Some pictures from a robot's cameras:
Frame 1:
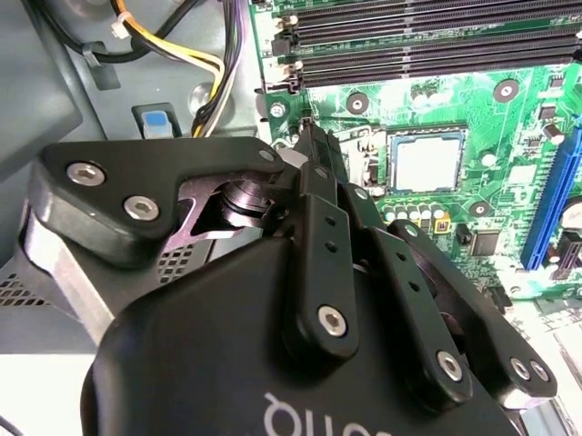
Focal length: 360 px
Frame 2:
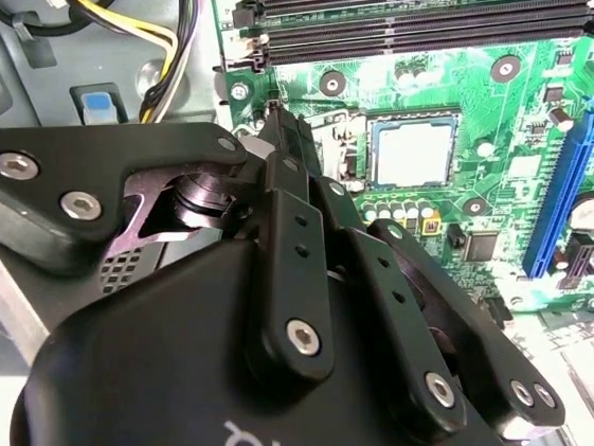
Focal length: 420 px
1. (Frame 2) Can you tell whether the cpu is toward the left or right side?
right
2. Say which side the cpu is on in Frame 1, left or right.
right
